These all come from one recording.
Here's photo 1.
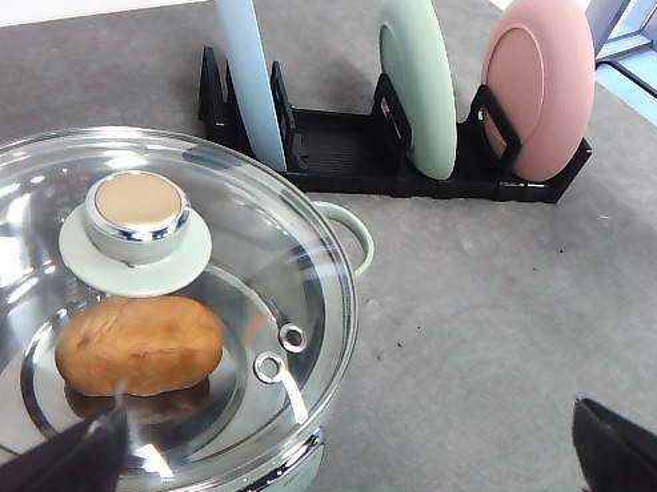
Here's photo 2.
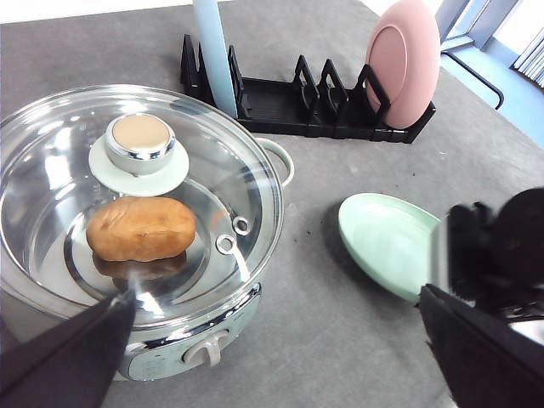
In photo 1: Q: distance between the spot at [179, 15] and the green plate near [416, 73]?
Around 39.0 centimeters.
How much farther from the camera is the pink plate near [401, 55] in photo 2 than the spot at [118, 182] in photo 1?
28.7 centimeters.
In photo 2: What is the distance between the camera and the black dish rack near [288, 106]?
Around 66.7 centimeters.
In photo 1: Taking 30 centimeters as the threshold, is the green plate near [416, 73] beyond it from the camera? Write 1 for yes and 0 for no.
1
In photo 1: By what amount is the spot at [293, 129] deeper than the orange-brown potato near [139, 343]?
Around 26.7 centimeters.
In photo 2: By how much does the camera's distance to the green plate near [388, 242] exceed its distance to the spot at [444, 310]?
Around 43.0 centimeters.
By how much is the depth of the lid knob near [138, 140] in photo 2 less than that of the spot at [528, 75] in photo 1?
33.9 centimeters.
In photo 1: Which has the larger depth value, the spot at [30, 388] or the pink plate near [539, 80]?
The pink plate near [539, 80].
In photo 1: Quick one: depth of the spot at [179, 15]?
Around 79.4 centimeters.
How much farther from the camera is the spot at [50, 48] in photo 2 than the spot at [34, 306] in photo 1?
19.2 centimeters.
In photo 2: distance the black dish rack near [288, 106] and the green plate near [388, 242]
Around 29.1 centimeters.
